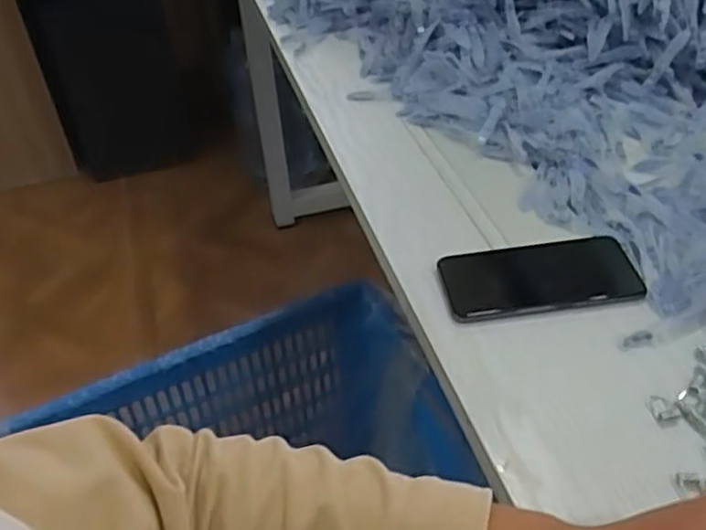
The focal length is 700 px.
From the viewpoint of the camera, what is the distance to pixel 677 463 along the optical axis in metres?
0.455

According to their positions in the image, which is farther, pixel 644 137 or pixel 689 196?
pixel 644 137

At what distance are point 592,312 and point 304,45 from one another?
586 millimetres

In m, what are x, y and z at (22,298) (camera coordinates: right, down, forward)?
(-0.825, 0.083, 1.755)

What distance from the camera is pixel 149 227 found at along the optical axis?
1741 mm

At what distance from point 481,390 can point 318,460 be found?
147 millimetres

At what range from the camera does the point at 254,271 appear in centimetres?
167.2

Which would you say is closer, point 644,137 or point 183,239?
point 644,137

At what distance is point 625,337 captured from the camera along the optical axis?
0.533 meters

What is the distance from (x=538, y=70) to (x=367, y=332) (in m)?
0.429

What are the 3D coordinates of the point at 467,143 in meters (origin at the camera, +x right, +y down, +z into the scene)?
(0.121, -0.129, 0.741)

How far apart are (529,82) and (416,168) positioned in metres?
0.175

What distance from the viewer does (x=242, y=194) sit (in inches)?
70.55

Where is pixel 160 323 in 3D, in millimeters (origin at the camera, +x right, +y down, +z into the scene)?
(-449, 136, 1640)

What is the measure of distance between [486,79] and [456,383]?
40.6cm

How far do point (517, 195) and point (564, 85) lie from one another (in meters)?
0.183

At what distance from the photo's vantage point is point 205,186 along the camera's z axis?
1816 millimetres

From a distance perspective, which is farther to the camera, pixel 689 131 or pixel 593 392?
pixel 689 131

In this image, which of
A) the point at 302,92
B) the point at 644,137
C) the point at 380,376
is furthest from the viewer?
the point at 380,376

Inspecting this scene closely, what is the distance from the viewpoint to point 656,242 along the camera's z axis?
1.961 ft

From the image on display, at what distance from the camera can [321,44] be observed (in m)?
0.966

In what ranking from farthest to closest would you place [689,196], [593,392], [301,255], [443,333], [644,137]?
[301,255], [644,137], [689,196], [443,333], [593,392]

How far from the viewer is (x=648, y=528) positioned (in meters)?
0.340
